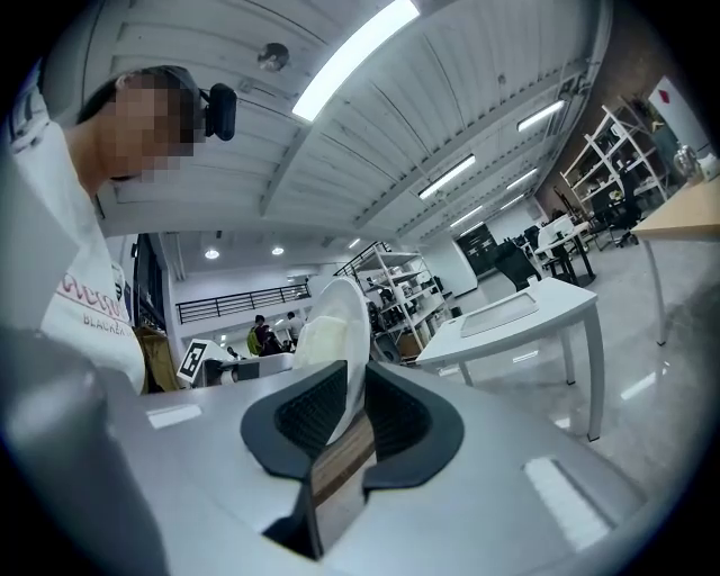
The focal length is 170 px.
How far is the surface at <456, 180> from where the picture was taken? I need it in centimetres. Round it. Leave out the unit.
301
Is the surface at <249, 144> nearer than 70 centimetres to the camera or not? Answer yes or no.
No
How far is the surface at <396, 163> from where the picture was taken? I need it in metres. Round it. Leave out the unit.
2.07
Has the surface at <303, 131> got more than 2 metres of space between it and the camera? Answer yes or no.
No
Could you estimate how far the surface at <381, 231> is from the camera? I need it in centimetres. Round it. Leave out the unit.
386
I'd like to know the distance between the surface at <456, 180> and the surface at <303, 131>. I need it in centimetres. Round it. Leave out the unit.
326
